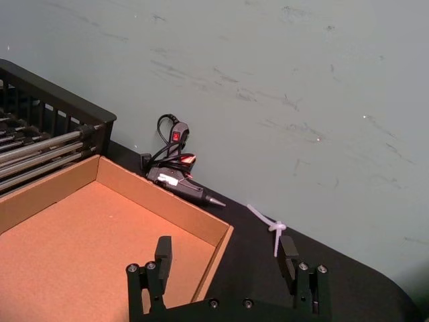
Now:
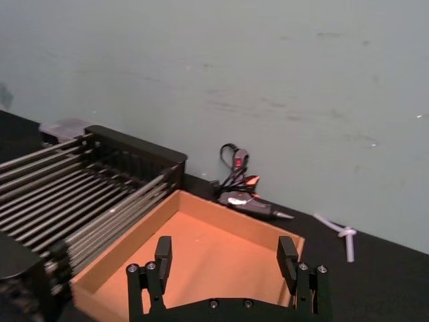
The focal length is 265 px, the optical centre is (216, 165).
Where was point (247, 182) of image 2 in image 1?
[182, 160]
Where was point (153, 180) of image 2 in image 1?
[65, 135]
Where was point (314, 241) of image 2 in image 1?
[244, 232]
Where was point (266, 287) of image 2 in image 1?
[184, 277]
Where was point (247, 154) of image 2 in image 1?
[187, 129]
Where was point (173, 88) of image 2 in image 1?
[113, 37]
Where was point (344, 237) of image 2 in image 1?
[274, 231]
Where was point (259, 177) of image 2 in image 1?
[196, 157]
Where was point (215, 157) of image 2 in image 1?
[152, 130]
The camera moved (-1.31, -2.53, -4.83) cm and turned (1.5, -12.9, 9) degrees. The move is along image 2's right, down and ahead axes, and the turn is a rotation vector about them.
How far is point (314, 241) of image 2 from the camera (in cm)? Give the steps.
In image 1: (244, 232)
Lens distortion: small
Without the rotation = (244, 232) rotated by (-1.5, 12.9, -9) degrees = (319, 233)
Shift in y = 233 - 241 = -8 px, too small to triangulate
Estimated depth: about 40.8 cm
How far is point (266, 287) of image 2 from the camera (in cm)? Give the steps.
In image 1: (184, 277)
Lens distortion: small
Without the rotation = (184, 277) rotated by (-1.5, 12.9, -9) degrees = (262, 285)
Shift in x = 262 - 266 = -4 px, too small to triangulate
Estimated depth: about 32.5 cm
